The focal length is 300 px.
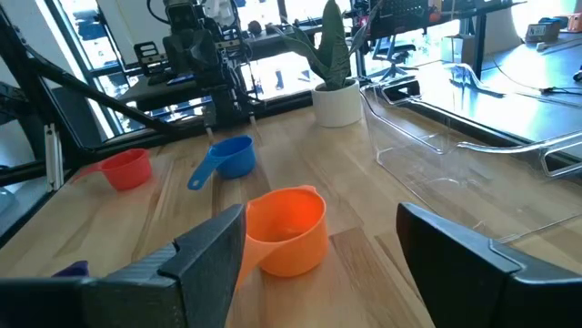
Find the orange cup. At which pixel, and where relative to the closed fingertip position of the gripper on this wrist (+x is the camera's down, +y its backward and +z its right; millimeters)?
(286, 227), offset (50, -221, -21)

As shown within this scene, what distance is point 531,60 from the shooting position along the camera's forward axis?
11.461 ft

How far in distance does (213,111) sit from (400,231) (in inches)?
26.84

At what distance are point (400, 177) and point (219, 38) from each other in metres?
0.40

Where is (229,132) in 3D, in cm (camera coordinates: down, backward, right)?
(-7.7, -69.7, -15.8)

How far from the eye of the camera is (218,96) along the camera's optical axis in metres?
0.69

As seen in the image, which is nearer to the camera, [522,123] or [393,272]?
[393,272]

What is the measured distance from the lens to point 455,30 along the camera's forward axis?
345.2cm

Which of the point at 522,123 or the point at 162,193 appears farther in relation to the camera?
the point at 522,123

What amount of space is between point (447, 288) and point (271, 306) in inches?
8.54

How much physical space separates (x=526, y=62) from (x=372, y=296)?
4372 mm

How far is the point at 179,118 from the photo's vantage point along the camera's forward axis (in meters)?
0.77

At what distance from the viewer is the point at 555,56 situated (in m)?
3.46

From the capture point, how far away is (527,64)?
133.80 inches

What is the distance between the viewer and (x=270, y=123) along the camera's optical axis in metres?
0.69

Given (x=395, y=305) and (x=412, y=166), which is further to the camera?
(x=412, y=166)

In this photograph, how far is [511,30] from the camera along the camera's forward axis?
3704 mm

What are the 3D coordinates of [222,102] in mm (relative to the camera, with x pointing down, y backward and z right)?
(-148, -697, -176)
